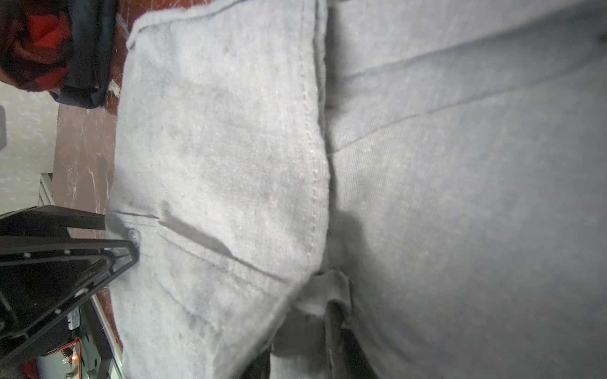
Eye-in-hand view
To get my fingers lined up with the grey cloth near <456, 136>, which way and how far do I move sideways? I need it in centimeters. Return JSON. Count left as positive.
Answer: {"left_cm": -4.9}
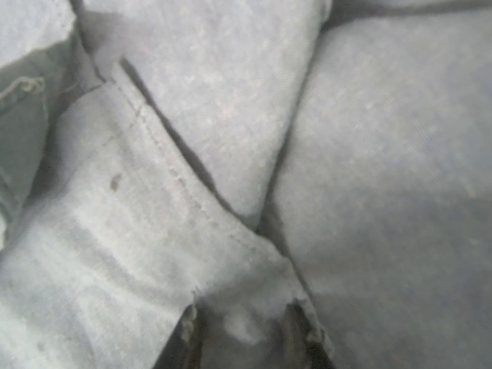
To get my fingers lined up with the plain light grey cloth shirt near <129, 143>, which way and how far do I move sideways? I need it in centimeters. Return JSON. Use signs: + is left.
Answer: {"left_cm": 3.5}
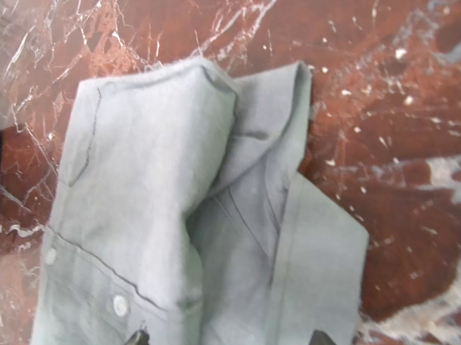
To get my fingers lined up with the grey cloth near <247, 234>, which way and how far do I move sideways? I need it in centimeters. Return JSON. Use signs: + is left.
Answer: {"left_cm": -1.5}
